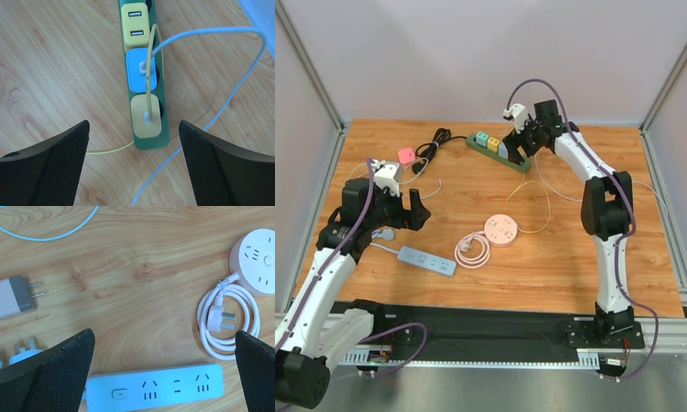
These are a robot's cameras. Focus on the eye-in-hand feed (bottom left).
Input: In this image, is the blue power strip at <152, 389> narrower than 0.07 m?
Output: Yes.
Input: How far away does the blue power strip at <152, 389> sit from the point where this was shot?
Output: 29.4 cm.
